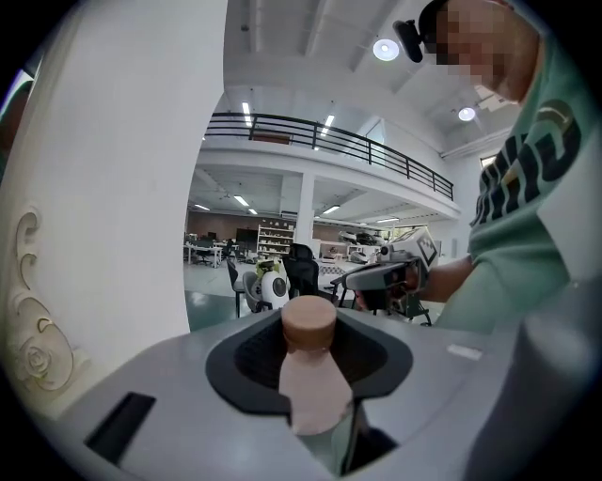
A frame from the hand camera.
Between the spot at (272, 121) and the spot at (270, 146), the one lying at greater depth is the spot at (272, 121).
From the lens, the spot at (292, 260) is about 1.5 m away.
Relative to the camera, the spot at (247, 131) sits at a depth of 2.5 m.
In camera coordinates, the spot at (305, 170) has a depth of 2.4 m.
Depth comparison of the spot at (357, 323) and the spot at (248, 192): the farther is the spot at (248, 192).
